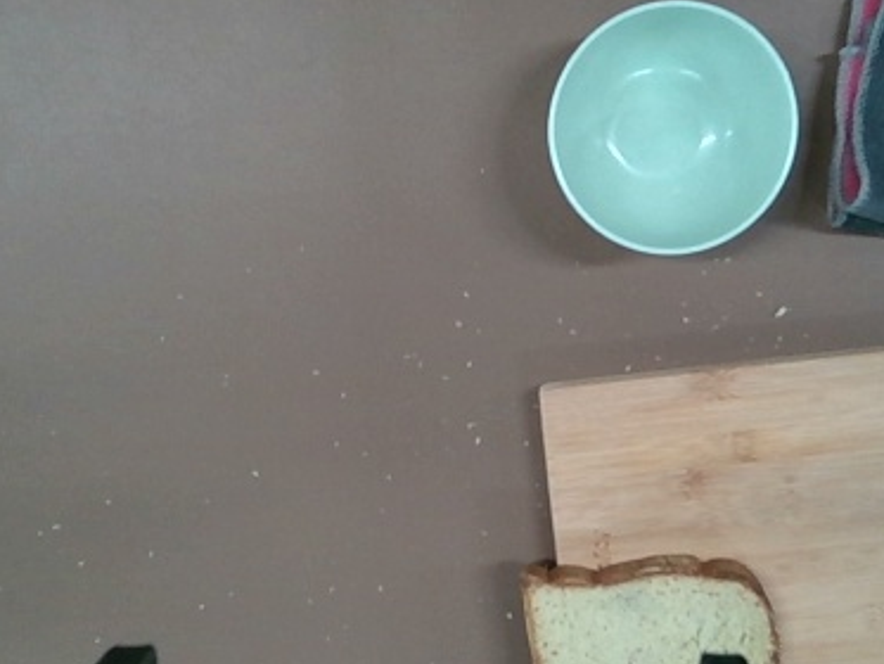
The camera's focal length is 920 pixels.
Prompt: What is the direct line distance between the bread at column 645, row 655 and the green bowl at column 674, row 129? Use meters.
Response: 0.291 m

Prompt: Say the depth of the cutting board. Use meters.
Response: 0.515 m

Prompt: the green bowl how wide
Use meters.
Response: 0.121 m

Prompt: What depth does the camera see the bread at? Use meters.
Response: 0.518 m

